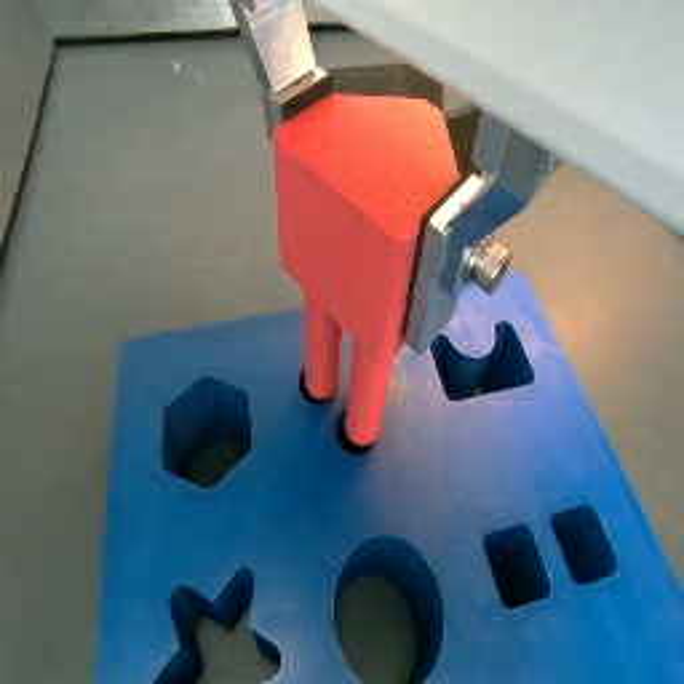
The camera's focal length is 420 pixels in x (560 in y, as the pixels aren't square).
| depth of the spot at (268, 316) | 224 millimetres |
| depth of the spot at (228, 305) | 291 millimetres |
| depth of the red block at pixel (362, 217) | 114 millimetres |
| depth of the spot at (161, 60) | 432 millimetres |
